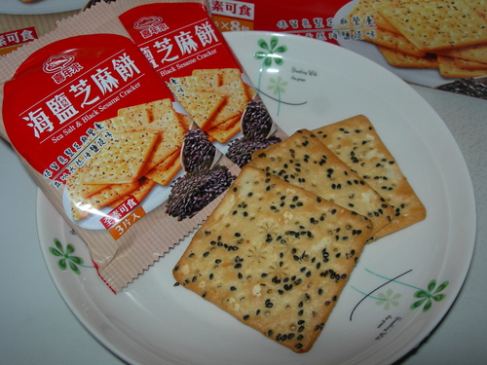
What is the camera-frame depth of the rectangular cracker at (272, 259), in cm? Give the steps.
Edge pixels: (206, 219), (342, 291)
Actual size across the view ≈ 7.4 cm
Size in the image = √((342 − 206)² + (291 − 219)²) = 154 px
Focal length ≈ 530 px
Depth = focal length × actual size / size in the image = 530 × 7.4 / 154 = 25.5 cm
